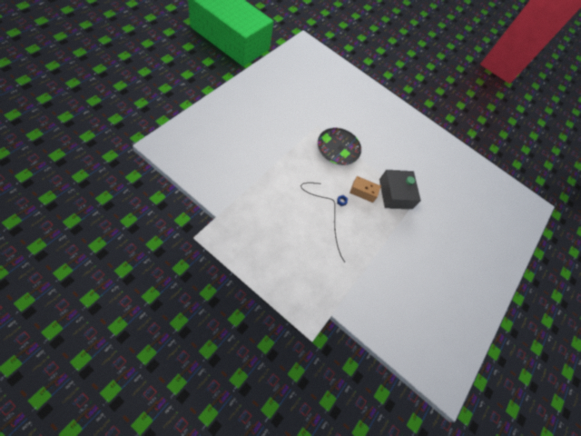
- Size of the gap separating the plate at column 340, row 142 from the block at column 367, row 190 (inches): 2
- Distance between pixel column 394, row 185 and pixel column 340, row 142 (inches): 10
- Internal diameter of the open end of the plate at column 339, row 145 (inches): 6
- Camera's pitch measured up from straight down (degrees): 28
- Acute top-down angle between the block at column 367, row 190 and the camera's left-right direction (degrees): 21
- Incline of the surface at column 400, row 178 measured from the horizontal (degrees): 0
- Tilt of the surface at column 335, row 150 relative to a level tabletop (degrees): 0
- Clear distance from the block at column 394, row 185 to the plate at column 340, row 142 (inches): 4
